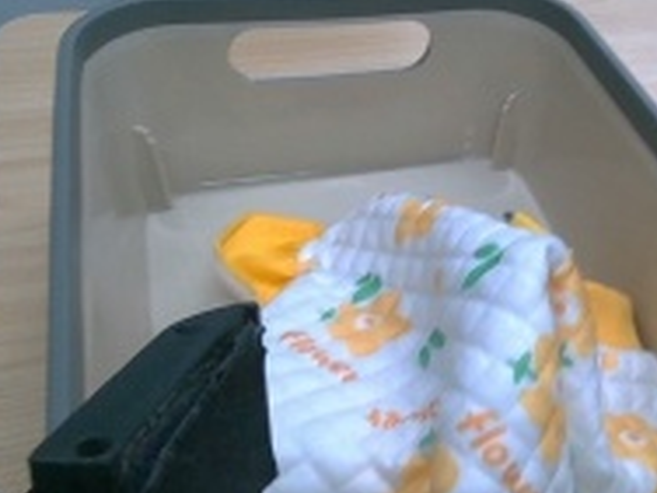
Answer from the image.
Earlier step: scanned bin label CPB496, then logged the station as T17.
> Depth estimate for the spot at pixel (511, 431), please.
roughly 16.5 cm
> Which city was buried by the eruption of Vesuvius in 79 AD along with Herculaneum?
Pompeii
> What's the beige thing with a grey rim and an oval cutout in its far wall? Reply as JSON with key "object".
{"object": "plastic storage basket"}
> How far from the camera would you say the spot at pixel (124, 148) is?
roughly 31.8 cm
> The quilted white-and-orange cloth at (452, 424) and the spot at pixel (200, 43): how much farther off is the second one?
roughly 14.5 cm
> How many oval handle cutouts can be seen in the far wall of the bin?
There is one oval handle cutout visible.
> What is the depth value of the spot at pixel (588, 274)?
roughly 30.6 cm
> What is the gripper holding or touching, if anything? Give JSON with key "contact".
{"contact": "quilted white fabric with an orange flower print"}
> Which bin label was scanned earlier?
The bin label scanned earlier was CPB496.
